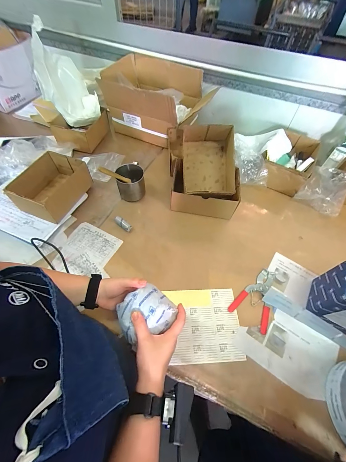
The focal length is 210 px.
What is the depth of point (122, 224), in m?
0.611
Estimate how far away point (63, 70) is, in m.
0.704
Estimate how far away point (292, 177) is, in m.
0.693
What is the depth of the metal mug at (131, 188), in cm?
67.2
